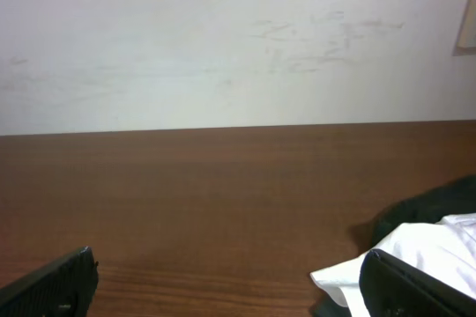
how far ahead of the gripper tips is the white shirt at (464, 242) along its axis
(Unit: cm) approx. 13 cm
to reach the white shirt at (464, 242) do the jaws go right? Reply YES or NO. YES
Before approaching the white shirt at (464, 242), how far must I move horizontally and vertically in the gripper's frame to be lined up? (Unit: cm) 22 cm to the right and 11 cm down
